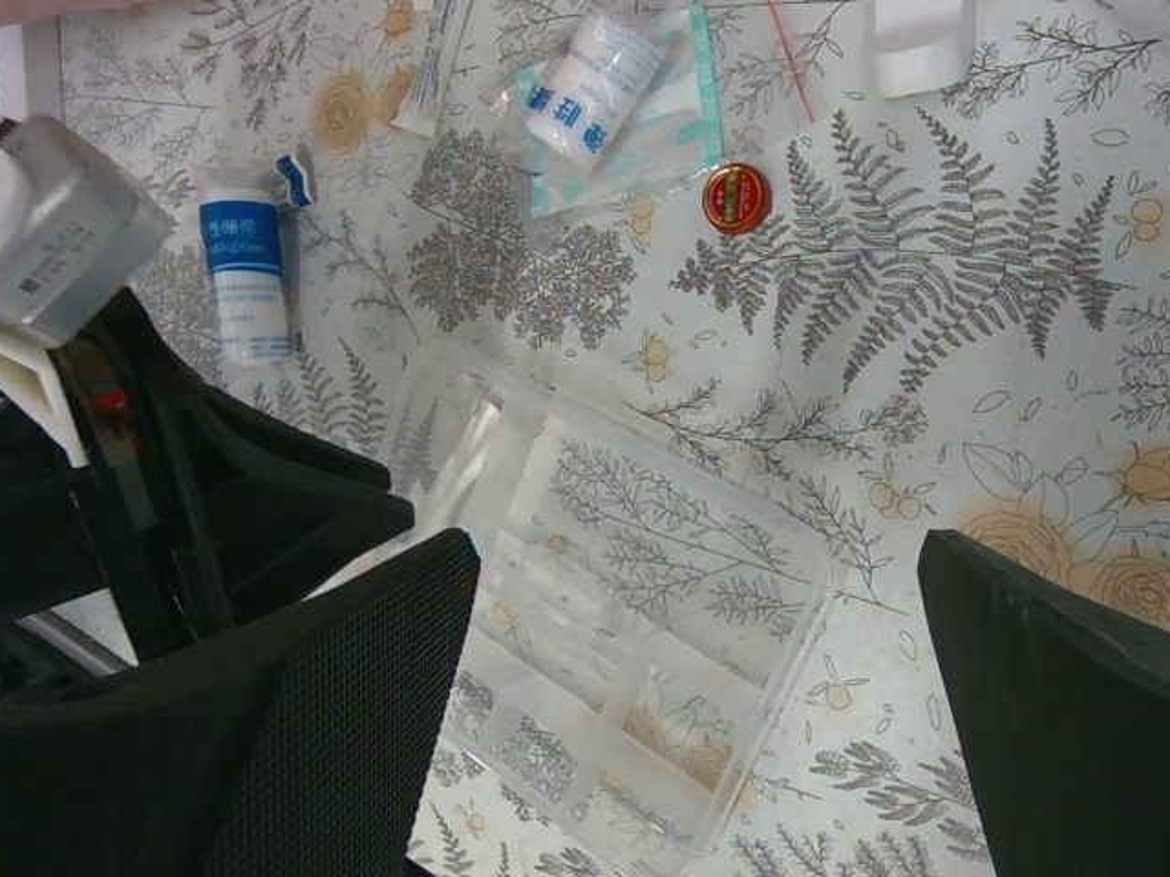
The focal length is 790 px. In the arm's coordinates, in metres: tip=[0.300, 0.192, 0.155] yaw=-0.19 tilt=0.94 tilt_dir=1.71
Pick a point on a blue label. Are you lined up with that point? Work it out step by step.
Blue label: pixel (240, 223)
Where the gripper would land, going straight down: (872, 494)
Offset right in the image ≈ -0.292 m
Offset up in the image ≈ 0.124 m
Image right, in the arm's axes = (cos(yaw), sin(yaw)) = (cos(-0.19), sin(-0.19)) = (0.982, -0.189)
Image up, in the arm's axes = (-sin(yaw), cos(yaw)) = (0.189, 0.982)
Move = offset right × image right + offset up × image up = -0.292 × (0.982, -0.189) + 0.124 × (0.189, 0.982) = (-0.263, 0.177) m
New position = tip + move = (0.300, 0.192) + (-0.263, 0.177) = (0.037, 0.369) m
Distance to move = √((-0.263)² + 0.177²) = 0.317 m
Lined up (within 0.02 m)? 0.317 ≥ 0.02, so no
